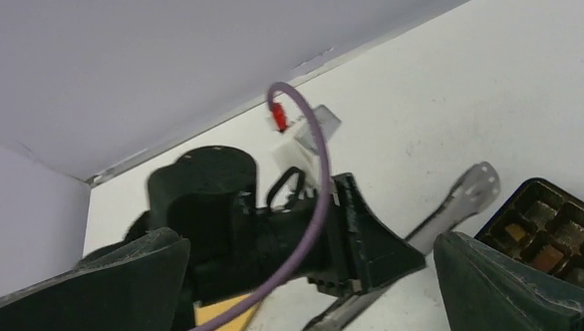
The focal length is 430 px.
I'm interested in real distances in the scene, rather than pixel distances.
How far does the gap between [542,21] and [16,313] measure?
0.761m

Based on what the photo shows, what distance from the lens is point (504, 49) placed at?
0.663 m

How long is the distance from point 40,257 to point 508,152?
0.956 metres

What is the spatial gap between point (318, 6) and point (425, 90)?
24.3 cm

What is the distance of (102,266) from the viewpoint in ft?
0.341

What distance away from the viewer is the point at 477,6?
725 millimetres

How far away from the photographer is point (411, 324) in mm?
556

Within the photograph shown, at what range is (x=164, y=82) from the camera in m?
0.890

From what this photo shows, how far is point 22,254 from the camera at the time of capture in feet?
3.056

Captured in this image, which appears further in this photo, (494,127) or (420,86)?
(420,86)

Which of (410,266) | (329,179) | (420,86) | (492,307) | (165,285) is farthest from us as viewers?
(420,86)

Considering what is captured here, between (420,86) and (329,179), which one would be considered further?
(420,86)

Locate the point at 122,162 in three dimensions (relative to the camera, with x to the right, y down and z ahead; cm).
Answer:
(-41.5, -0.8, 108.5)

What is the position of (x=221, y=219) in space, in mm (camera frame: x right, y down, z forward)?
(-45, 35, 282)

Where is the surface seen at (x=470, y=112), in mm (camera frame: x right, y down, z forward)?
(273, -81, 646)

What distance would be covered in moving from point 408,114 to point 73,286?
26.18 inches

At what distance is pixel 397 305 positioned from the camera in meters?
0.577

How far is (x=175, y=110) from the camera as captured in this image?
0.962 m

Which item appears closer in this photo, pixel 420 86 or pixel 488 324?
pixel 488 324

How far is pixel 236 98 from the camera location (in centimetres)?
93.9

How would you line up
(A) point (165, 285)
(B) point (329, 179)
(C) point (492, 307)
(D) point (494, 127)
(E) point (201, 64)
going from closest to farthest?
1. (C) point (492, 307)
2. (A) point (165, 285)
3. (B) point (329, 179)
4. (D) point (494, 127)
5. (E) point (201, 64)

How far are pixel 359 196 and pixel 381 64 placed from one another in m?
0.487

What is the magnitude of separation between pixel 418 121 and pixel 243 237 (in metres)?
0.470
